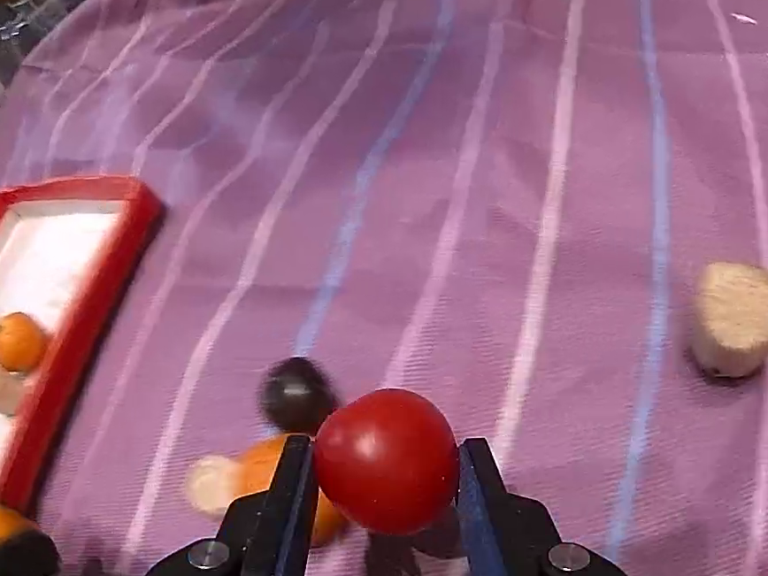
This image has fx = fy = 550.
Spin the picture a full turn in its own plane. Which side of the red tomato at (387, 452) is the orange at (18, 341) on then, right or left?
left
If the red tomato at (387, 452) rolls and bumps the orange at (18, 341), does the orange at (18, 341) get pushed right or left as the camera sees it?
left
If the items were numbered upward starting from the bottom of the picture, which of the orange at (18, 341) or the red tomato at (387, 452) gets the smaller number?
the red tomato
